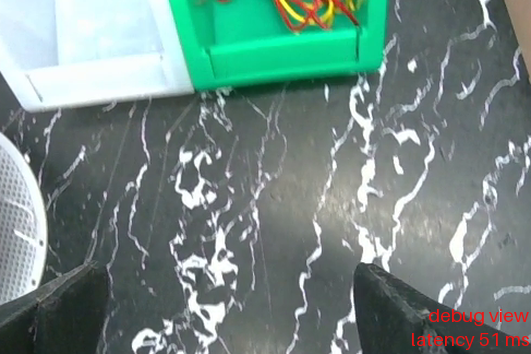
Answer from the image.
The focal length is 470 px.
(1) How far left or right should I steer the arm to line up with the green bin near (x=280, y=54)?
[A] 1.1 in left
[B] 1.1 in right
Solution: [B] 1.1 in right
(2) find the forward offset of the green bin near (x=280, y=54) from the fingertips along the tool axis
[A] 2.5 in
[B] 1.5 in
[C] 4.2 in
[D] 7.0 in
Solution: [D] 7.0 in
